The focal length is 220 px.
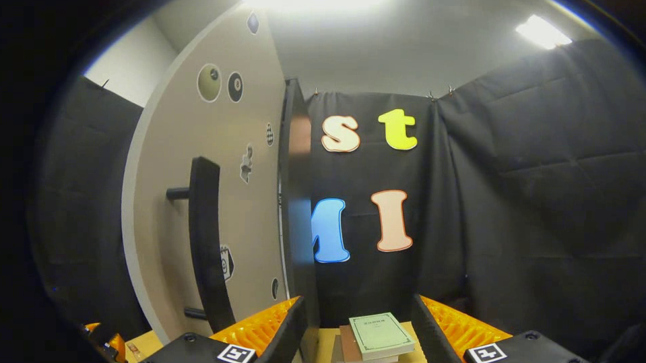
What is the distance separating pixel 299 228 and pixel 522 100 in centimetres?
90.8

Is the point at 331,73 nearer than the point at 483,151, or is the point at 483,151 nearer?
the point at 483,151

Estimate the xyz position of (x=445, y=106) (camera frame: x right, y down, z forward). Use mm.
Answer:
(615, -475, 941)

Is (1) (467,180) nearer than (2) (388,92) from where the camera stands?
Yes

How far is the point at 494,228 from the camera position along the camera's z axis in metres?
0.57

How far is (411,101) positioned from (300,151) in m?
0.86

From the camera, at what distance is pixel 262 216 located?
1.015 ft

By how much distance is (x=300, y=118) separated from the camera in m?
0.55

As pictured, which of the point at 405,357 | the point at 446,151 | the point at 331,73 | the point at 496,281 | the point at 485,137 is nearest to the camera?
the point at 405,357

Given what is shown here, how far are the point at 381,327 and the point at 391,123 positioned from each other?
3.308ft

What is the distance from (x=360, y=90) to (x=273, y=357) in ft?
4.07

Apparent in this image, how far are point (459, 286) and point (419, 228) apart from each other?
0.35 meters

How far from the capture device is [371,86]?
3.608 ft

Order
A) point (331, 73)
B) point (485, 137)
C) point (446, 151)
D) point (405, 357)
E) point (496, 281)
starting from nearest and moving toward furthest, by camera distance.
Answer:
1. point (405, 357)
2. point (496, 281)
3. point (485, 137)
4. point (446, 151)
5. point (331, 73)

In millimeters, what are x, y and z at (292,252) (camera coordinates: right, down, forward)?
(-62, 152, 393)

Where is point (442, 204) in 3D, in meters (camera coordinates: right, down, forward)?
(0.527, 0.105, 0.846)

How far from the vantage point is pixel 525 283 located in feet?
1.22

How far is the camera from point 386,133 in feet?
3.28

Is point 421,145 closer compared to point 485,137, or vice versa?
point 485,137

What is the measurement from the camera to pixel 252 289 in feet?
0.73

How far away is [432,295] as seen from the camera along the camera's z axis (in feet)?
2.40

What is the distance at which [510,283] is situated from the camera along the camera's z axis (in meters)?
0.43

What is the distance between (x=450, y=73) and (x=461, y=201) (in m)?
1.04
